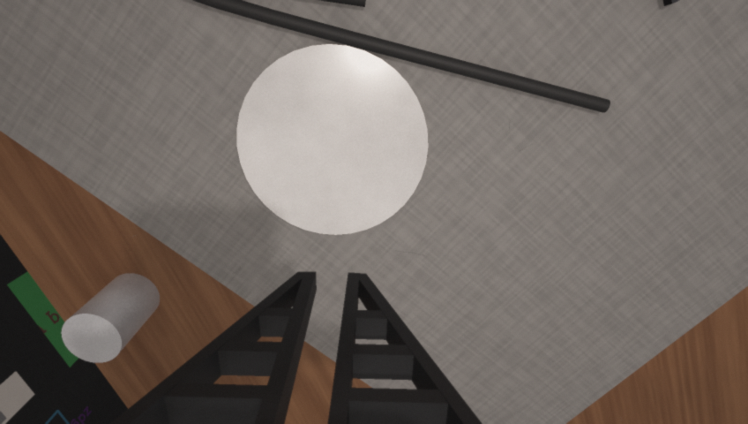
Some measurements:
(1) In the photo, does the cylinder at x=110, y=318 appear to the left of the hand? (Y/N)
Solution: Y
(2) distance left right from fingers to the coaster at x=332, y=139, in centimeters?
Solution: 1.2 left
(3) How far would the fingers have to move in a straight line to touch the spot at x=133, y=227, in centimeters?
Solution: 18.3
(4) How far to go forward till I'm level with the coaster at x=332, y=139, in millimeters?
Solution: 125
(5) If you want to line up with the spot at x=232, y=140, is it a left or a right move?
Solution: left
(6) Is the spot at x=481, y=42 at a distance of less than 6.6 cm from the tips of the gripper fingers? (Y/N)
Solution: N
